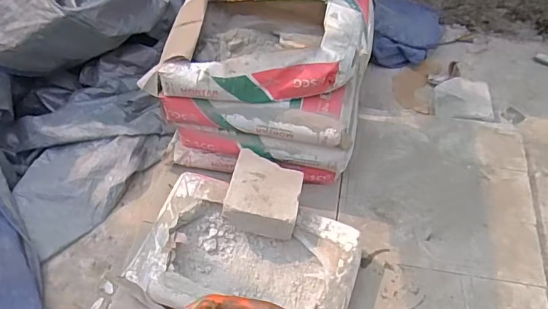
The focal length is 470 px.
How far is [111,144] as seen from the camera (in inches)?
67.53

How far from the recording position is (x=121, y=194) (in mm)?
1673

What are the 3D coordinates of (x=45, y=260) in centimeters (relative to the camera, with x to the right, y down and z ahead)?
(-77.5, 35.7, 153.9)

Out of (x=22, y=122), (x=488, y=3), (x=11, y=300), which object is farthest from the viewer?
(x=488, y=3)

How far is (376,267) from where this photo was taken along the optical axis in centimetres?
137.4

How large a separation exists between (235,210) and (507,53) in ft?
4.78

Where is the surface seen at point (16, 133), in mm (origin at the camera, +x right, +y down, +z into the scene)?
(-1036, -84, 1826)

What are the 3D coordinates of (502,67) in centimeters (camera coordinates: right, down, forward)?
(94.6, -35.9, 197.9)

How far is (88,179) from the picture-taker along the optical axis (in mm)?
1637

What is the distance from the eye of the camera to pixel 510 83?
193.4cm

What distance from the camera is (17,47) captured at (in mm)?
1585

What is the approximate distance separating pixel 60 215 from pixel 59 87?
589 millimetres

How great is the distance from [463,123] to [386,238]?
1.812ft

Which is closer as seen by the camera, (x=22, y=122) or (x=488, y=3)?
(x=22, y=122)

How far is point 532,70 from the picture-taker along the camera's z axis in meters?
1.95

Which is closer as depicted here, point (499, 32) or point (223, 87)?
point (223, 87)

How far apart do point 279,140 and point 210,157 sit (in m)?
0.26

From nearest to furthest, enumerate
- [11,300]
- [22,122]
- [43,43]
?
[11,300], [43,43], [22,122]

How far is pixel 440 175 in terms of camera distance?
5.130 ft

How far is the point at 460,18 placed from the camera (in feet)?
6.77

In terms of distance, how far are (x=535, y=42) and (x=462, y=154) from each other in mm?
800

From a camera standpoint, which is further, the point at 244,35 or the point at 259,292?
the point at 244,35

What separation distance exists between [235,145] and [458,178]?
0.74 metres
